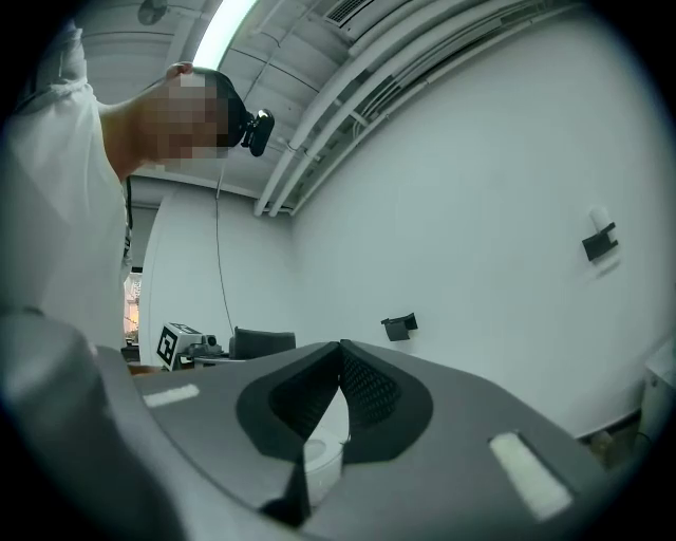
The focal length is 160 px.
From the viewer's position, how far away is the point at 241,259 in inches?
58.30

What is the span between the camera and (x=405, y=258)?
3.037 ft

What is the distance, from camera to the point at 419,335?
0.814m

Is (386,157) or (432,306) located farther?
(386,157)

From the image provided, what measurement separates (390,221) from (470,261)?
1.788 ft

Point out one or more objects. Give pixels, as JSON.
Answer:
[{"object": "point", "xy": [340, 350]}]

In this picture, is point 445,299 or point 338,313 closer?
point 445,299

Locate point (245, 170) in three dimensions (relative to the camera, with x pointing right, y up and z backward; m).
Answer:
(-1.079, 1.094, -1.539)

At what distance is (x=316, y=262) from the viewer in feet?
5.155

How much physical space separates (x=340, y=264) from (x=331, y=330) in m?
0.588

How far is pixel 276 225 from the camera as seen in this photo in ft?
6.311

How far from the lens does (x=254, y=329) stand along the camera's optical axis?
1300 mm

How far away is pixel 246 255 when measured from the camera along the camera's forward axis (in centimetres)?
153.5

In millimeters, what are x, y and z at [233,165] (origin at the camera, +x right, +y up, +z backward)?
(-1172, 1116, -1426)

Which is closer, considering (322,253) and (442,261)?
(442,261)

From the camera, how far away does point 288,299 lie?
1645 mm

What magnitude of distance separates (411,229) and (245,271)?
4.951 feet

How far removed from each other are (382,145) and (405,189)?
49.0cm
